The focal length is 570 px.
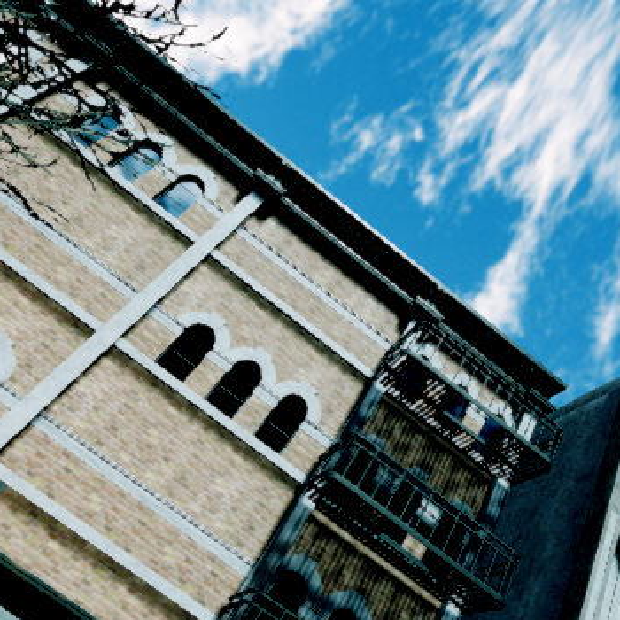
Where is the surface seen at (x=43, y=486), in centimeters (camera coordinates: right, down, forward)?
(-360, 242, 756)

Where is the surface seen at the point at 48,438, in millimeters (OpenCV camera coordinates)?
(-3643, 1839, 7918)

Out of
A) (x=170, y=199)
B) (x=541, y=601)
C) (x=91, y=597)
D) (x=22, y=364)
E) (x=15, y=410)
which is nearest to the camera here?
(x=91, y=597)

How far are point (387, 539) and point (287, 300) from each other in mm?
4692

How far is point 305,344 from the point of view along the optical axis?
10.3 m

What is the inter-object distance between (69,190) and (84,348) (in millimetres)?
3076

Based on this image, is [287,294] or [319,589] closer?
[319,589]

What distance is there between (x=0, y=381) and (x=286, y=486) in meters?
4.37

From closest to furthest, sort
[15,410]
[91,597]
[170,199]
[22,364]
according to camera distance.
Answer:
[91,597], [15,410], [22,364], [170,199]

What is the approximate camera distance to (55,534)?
7.29 m

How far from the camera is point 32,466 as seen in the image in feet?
25.1

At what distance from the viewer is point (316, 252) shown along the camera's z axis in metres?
11.6

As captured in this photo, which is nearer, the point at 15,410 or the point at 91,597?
the point at 91,597

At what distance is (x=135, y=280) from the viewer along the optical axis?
976 centimetres

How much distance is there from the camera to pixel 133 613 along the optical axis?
7.07 meters

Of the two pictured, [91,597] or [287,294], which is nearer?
[91,597]

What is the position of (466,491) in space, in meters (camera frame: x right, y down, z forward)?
(2.89, 3.36, 9.90)

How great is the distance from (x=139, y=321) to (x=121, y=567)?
151 inches

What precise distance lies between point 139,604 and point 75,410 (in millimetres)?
2905

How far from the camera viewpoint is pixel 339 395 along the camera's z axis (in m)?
9.99

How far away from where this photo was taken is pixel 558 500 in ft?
36.5

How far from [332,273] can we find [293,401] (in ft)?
9.50

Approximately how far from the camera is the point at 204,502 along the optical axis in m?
8.17
